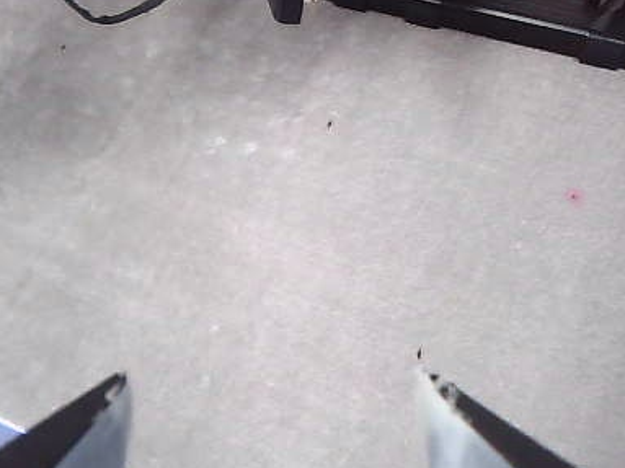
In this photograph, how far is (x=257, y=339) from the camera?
0.441 m

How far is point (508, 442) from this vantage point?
0.105 meters

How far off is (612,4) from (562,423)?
262 millimetres

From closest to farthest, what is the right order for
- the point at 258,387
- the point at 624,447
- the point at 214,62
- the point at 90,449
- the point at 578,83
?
1. the point at 90,449
2. the point at 624,447
3. the point at 258,387
4. the point at 578,83
5. the point at 214,62

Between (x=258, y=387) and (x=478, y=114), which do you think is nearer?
(x=258, y=387)

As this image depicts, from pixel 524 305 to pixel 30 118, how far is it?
36.2 centimetres

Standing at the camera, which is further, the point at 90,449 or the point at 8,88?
the point at 8,88

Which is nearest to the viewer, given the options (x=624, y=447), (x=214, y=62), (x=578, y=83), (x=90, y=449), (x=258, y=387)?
(x=90, y=449)

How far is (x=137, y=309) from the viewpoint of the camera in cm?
45.9

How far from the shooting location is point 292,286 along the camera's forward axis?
0.451 meters

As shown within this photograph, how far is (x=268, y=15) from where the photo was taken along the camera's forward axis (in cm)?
53.3

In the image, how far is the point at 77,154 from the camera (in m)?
0.509

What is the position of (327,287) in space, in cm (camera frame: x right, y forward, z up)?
(0.9, 44.8, -3.3)

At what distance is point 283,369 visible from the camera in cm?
43.2

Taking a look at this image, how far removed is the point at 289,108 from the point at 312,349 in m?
0.169

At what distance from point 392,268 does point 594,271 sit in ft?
0.376

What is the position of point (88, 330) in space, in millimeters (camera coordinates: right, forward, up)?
(-141, 458, -61)

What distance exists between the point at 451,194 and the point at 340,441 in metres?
0.165

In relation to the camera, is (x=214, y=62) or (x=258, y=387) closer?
(x=258, y=387)

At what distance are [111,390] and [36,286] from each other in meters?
0.387

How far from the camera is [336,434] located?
1.357ft

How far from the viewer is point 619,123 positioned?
1.521 feet

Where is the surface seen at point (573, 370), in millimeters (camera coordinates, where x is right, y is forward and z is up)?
(143, 409, -76)
